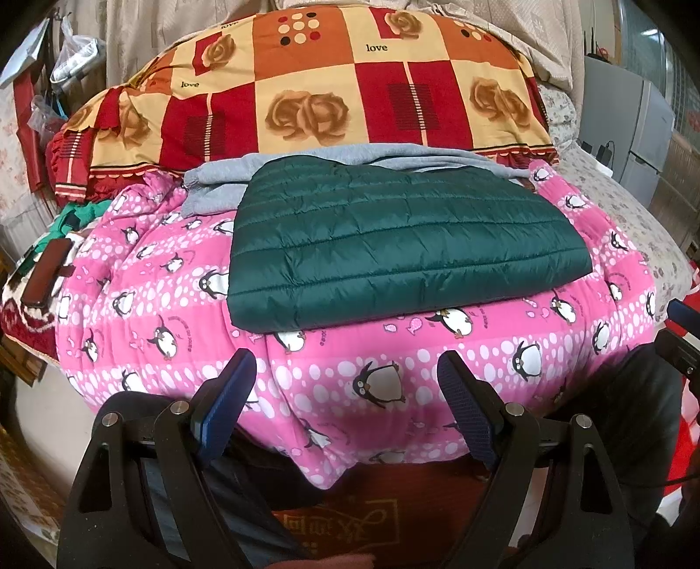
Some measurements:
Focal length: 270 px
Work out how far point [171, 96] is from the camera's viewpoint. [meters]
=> Approx. 0.488 m.
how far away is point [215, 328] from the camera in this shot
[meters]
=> Approx. 0.285 m.
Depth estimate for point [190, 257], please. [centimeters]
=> Approx. 37.0 cm.
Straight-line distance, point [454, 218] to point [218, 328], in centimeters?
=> Approx. 28.8 cm.
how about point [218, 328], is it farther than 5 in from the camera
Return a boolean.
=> True
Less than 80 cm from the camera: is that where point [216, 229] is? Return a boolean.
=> True
